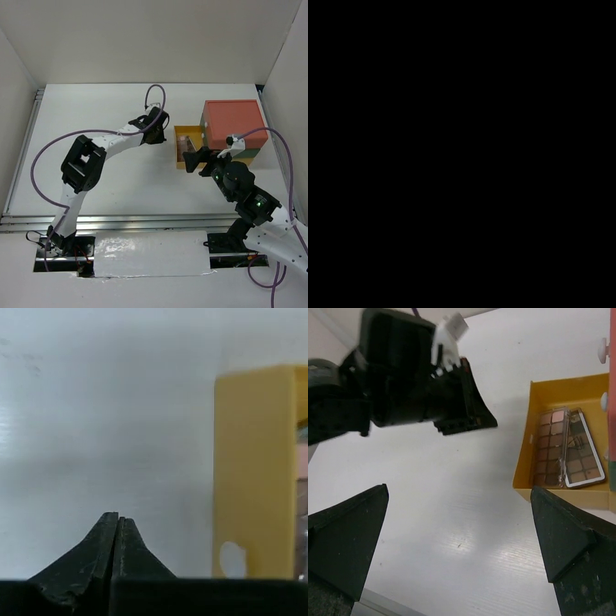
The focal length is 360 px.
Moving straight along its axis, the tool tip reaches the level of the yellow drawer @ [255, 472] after 1 inch.
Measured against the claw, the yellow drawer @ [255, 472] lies right.
